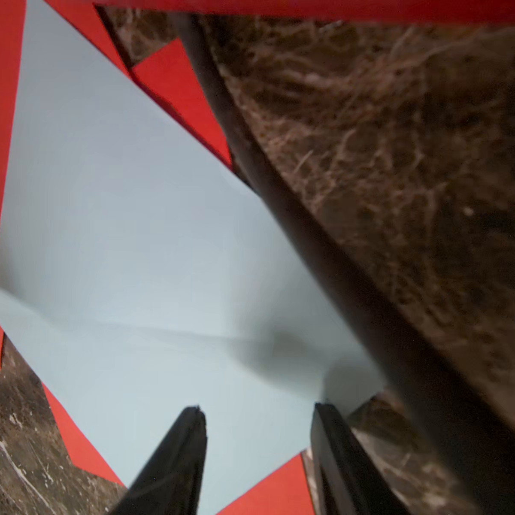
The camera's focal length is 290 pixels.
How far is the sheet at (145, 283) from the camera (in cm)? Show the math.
Physical span ≈ 19.2 cm
Opposite edges: (15, 114), (284, 463)
Span in the image = √((284 − 15)² + (463 − 114)²) = 441 px
Distance = focal length × physical span ÷ span in the image = 290 × 19.2 ÷ 441 = 12.6 cm
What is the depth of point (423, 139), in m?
0.070
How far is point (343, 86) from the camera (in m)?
0.075
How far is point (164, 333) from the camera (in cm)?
12.7
